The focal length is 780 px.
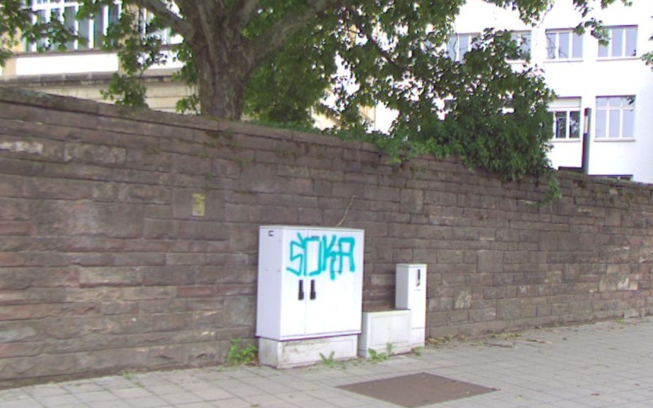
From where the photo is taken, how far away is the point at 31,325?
6.25m

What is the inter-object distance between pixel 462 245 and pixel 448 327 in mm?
1045

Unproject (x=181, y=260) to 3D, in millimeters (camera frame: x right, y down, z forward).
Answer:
(-1364, 504, 7251)

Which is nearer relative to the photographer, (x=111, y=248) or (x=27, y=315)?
(x=27, y=315)

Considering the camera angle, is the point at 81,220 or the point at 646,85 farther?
the point at 646,85

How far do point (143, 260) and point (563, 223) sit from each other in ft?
23.7

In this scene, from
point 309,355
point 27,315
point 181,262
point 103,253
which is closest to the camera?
point 27,315

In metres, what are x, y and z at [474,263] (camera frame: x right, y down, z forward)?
(1.96, 0.76, 10.41)

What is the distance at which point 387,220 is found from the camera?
9.24 metres

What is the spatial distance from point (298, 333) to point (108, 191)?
2.29 metres

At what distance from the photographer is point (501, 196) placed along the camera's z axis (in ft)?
35.4

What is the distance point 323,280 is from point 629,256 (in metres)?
7.61

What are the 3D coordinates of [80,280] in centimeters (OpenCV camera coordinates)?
(-211, 63, 656)

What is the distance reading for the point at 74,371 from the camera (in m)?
6.48

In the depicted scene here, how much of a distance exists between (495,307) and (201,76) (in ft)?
17.2

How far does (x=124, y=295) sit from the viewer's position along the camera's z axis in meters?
6.84

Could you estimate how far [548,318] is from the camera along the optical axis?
38.3 ft

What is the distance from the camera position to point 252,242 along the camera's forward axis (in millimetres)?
7810

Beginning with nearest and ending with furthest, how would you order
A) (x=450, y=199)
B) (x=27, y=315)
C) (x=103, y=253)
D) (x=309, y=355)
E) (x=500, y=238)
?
(x=27, y=315), (x=103, y=253), (x=309, y=355), (x=450, y=199), (x=500, y=238)

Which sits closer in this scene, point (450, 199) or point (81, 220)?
point (81, 220)

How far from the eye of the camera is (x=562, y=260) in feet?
39.3

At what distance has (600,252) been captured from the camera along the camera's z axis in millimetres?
12741

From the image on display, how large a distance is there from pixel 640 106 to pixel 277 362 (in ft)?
106
